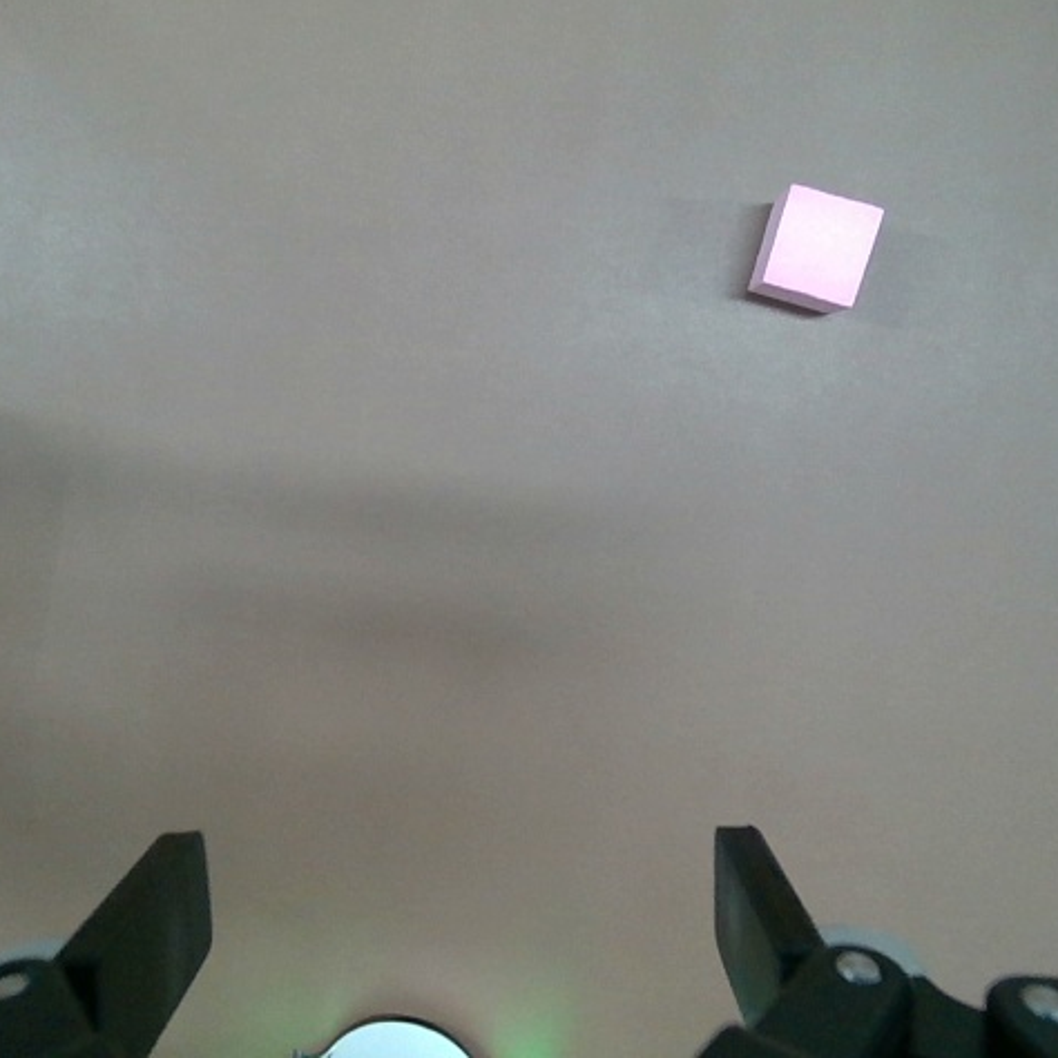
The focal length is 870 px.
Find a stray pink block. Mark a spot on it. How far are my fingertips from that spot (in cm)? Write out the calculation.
Where the fingertips would meet: pixel (464, 840), depth ≈ 16.4 cm
Stray pink block: pixel (820, 233), depth ≈ 53.7 cm
Forward = object depth - fingertip depth = 53.7 - 16.4 = 37.3 cm
Right of the fingertips ≈ 19.8 cm
Down from the fingertips ≈ -24.3 cm
Distance = sqrt(forward^2 + right^2 + down^2) = sqrt(37.3^2 + 19.8^2 + (-24.3)^2) = 48.7 cm
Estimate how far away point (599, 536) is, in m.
0.638
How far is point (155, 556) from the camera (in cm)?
67.4
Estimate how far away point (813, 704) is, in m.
0.644
